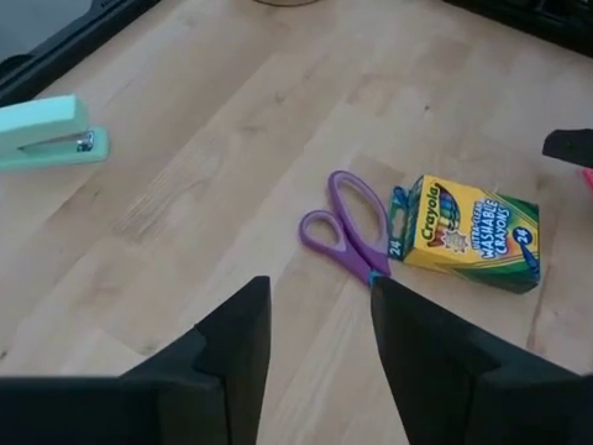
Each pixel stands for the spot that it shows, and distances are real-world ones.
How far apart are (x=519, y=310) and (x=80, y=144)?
0.392m

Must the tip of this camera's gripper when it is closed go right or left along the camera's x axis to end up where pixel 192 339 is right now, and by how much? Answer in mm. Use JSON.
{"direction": "left", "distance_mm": 26}

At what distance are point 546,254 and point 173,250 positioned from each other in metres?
0.313

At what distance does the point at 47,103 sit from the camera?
1.037ft

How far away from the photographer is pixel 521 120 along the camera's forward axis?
1.376 feet

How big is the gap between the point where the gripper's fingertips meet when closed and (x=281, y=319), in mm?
196

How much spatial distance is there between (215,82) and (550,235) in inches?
13.72

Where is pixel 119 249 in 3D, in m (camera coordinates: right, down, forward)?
(-0.141, 0.021, 0.314)

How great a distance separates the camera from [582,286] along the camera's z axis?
33.1cm

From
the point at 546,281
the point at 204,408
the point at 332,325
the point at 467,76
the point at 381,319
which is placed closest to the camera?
the point at 204,408

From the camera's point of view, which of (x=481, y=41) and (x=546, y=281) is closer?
(x=546, y=281)

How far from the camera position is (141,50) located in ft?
1.402

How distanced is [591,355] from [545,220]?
117 millimetres

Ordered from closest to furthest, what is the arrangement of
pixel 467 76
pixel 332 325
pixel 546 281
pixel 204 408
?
pixel 204 408 → pixel 332 325 → pixel 546 281 → pixel 467 76

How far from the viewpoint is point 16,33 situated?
152.1 cm

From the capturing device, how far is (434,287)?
0.320 m

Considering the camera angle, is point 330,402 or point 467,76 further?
point 467,76

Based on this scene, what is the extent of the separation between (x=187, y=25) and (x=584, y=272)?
0.467m

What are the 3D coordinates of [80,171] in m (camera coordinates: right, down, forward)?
(-0.190, -0.045, 0.347)

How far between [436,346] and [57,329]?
0.292 m

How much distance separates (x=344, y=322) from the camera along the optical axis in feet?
0.985

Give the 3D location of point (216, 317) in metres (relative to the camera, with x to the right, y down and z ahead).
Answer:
(-0.016, 0.019, 0.080)

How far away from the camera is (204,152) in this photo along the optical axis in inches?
14.45

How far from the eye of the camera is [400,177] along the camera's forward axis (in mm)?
370

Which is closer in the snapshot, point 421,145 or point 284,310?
point 284,310

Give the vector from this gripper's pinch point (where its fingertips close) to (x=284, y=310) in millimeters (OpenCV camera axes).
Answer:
(-17, 46, 191)

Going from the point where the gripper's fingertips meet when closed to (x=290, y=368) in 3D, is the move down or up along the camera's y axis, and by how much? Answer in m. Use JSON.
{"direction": "down", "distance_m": 0.083}
